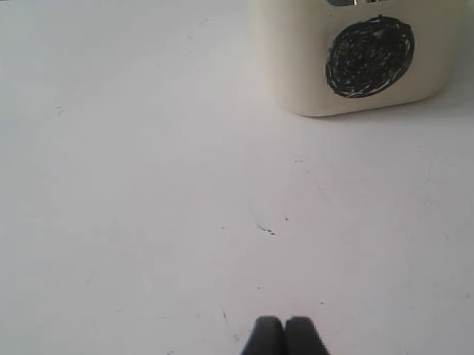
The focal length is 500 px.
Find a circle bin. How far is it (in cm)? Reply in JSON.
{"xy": [360, 56], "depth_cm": 35.4}
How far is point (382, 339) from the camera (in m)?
0.25
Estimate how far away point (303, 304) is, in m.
0.27
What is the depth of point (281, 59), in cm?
36.0
